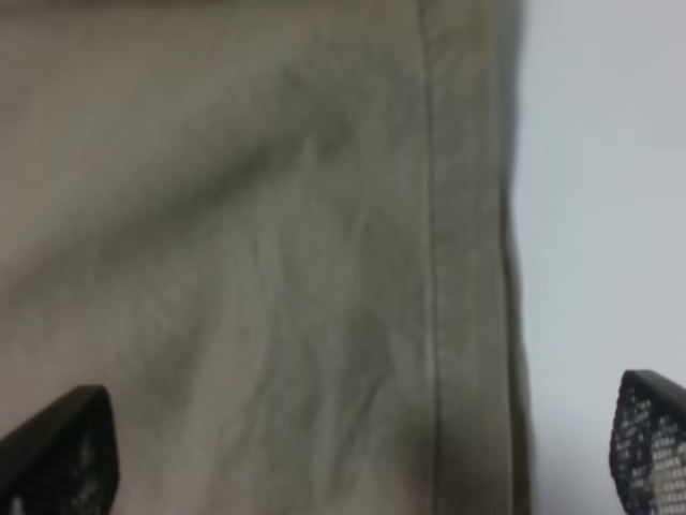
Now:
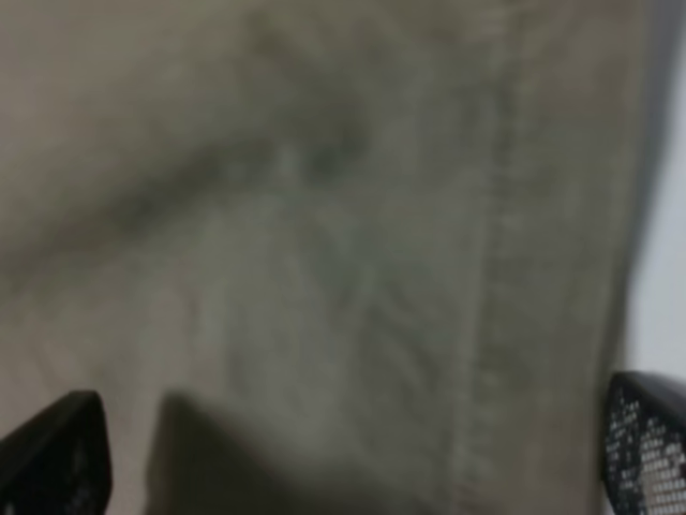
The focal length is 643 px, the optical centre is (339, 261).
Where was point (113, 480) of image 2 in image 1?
on the gripper
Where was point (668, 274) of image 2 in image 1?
[516, 197]
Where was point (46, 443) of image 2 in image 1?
on the gripper
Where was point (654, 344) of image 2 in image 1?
[516, 235]
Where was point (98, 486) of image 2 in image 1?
on the gripper
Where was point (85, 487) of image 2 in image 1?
on the gripper
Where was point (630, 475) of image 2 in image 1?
on the gripper
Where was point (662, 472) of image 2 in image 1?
on the gripper
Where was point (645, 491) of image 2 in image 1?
on the gripper
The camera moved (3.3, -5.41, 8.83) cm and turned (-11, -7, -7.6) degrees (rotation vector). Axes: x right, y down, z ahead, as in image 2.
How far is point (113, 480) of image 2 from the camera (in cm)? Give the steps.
Same point in image 1: it moves with the camera, so can't triangulate
Depth: about 11.8 cm
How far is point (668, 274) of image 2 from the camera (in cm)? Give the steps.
Same point in image 1: (516, 197)
Lens distortion: small
Corrected for the turn = (516, 197) rotated by (11, 7, 7.6) degrees = (628, 95)
Parallax in y = 95 - 274 = -179 px
Pixels from centre = 95 - 261 = -166 px
Depth = (focal length * move down - pixels from centre * move ahead) / parallax = (643 * (-5.41) - (-166) * 8.83) / (-179) = (-3478.63 - (-1465.78)) / (-179) = -2012.85 / (-179) = 11.2 cm
